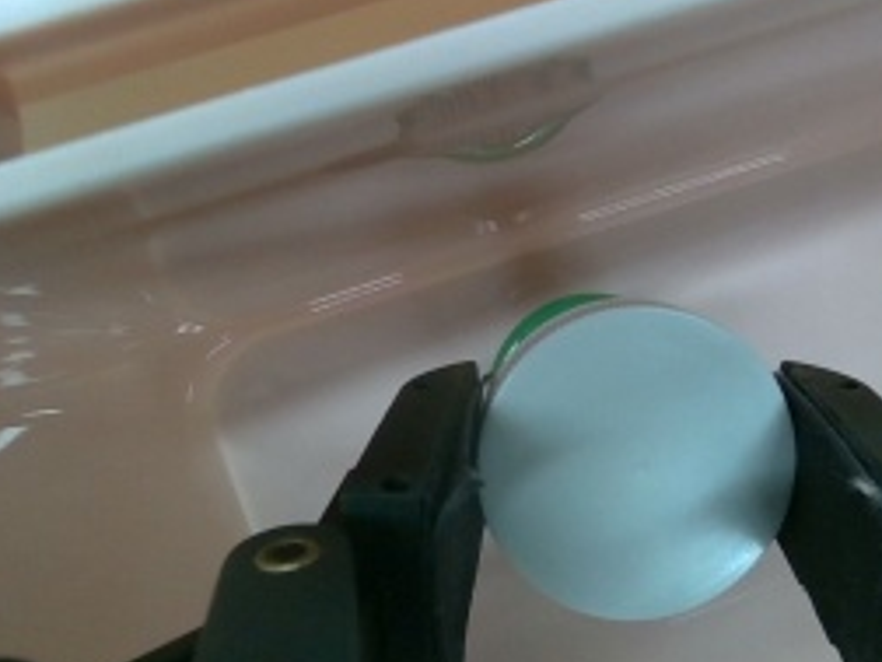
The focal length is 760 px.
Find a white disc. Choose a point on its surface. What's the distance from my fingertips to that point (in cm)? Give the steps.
Where the fingertips would meet: at (621, 425), depth ≈ 11.4 cm
White disc: at (635, 436), depth ≈ 8.9 cm
Ahead = object depth − fingertip depth = 8.9 − 11.4 = -2.5 cm
Right of the fingertips ≈ 0.0 cm
Down from the fingertips ≈ 0.0 cm
Total distance = √(ahead² + right² + down²) = √((-2.5)² + 0.0² + 0.0²) = 2.5 cm
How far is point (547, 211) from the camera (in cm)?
16.9
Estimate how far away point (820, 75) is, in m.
0.170
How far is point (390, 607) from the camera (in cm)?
7.4
